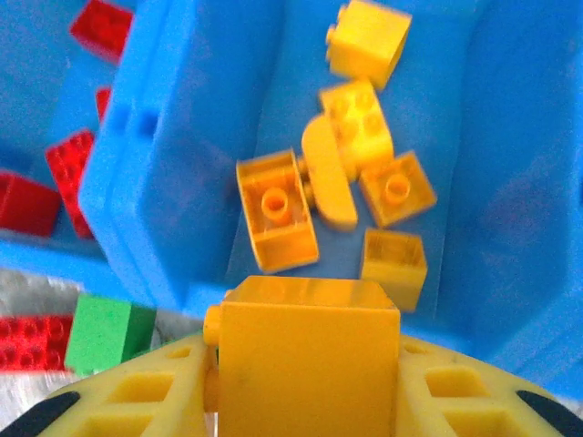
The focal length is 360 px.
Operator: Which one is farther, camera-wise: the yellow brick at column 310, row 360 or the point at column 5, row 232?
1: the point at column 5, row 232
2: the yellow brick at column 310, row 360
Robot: 1
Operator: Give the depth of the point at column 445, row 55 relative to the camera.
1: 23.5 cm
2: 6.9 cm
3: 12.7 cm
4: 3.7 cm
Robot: 1
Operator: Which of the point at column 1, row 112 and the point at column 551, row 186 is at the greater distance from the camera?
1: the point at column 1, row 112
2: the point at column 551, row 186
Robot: 1
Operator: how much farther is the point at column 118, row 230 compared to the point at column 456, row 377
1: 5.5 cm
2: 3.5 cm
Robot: 1
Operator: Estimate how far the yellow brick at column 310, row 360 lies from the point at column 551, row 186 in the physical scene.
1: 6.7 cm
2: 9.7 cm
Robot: 2
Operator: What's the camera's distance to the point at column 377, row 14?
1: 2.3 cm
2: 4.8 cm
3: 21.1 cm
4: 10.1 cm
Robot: 3
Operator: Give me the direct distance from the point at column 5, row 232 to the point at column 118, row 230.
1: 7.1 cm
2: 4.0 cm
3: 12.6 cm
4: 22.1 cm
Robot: 3
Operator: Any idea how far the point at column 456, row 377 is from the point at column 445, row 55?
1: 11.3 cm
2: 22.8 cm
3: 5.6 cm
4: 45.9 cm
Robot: 2
